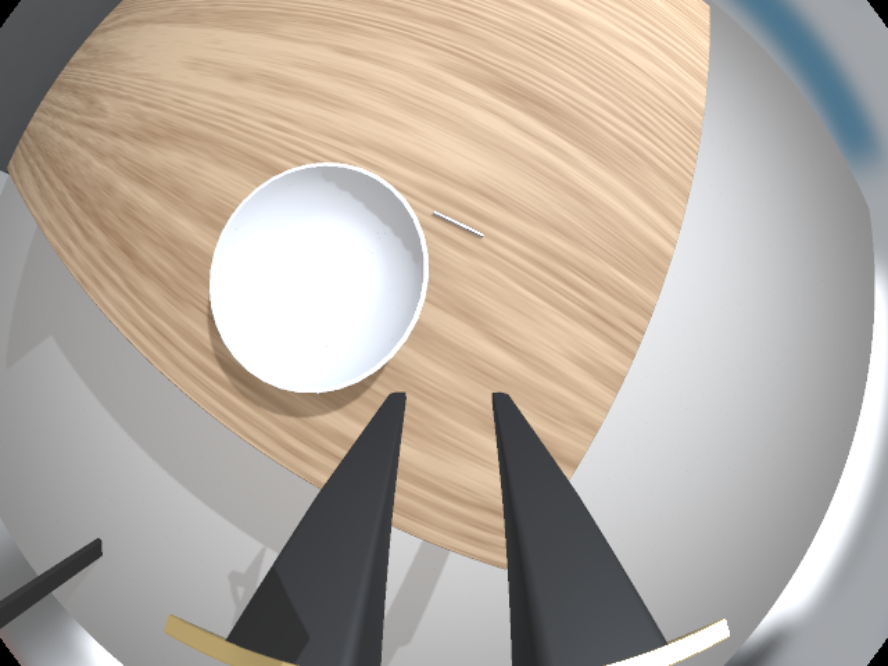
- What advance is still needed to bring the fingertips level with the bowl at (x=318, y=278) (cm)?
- about 12.5 centimeters
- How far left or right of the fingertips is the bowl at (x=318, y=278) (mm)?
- 97 millimeters to the left
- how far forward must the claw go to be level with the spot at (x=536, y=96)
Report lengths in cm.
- about 24.0 centimeters
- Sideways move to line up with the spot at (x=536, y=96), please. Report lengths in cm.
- 8.2 centimeters to the right
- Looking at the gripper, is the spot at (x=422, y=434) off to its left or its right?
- left
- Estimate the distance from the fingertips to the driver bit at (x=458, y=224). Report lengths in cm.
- about 15.8 centimeters
